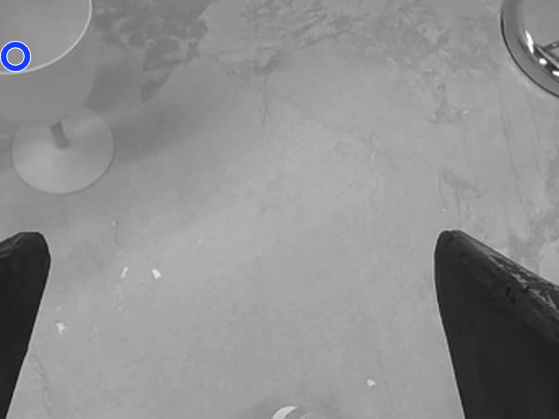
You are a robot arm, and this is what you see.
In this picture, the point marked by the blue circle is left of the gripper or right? Left
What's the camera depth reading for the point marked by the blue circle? 393 millimeters
